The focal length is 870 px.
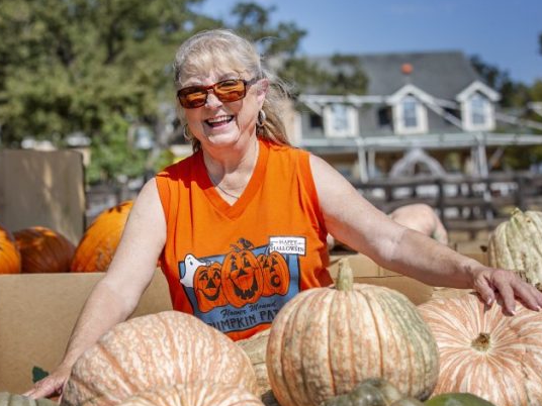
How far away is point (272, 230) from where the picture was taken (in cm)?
326

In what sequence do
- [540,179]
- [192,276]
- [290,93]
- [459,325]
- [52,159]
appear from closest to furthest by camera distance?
[459,325] → [192,276] → [290,93] → [52,159] → [540,179]

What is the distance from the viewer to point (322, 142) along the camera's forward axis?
4395cm

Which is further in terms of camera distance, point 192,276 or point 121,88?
point 121,88

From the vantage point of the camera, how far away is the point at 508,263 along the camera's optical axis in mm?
4128

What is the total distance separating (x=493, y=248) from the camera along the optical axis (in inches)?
169

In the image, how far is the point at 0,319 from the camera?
12.7 ft

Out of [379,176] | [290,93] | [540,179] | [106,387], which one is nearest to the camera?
[106,387]

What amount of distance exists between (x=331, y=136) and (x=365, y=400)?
1732 inches

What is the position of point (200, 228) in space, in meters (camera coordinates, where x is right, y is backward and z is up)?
(-0.26, -3.25, -0.10)

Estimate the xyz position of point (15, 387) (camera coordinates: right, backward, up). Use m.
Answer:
(-1.15, -3.89, -0.83)

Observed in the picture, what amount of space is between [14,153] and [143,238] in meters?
3.06

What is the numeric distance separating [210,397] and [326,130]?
45442mm

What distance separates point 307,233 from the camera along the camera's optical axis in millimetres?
3306

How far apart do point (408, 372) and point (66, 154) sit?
4393 millimetres

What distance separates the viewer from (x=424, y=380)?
224 centimetres

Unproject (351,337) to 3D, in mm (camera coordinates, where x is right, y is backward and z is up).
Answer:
(204, -2196, -342)

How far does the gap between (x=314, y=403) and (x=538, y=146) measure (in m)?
48.4

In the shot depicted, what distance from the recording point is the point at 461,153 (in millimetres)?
50003

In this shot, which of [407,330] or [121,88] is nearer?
[407,330]

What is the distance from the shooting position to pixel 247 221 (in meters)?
3.26

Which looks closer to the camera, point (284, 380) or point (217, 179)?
point (284, 380)

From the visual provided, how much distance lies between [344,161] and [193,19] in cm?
1722
